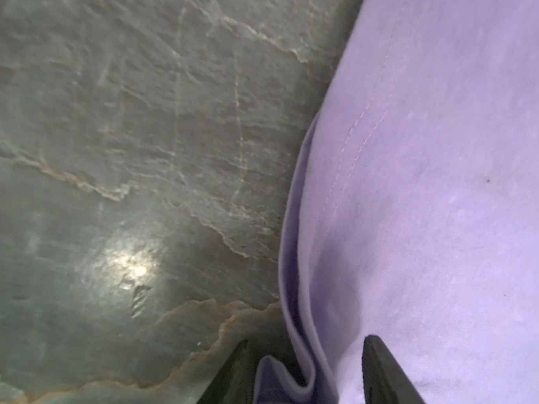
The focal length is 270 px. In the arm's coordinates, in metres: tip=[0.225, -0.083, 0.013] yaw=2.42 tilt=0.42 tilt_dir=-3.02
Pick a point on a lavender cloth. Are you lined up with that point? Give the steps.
Lavender cloth: at (487, 224)
Spot straight below the gripper: (304, 354)
Error right in the picture ~ 0.079 m
Error up in the picture ~ 0.042 m
Picture right, in the arm's axes = (cos(yaw), sin(yaw)) = (cos(2.42), sin(2.42)) = (-0.751, 0.661)
Picture up, in the arm's axes = (-sin(yaw), cos(yaw)) = (-0.661, -0.751)
Move = error right * picture right + error up * picture up = 0.079 * (-0.751, 0.661) + 0.042 * (-0.661, -0.751) = (-0.087, 0.021) m
New position = tip + move = (0.225, -0.083) + (-0.087, 0.021) = (0.138, -0.062) m
Distance to move = sqrt((-0.087)**2 + 0.021**2) = 0.089 m
Lined up (within 0.02 m)? 0.089 >= 0.02, so no
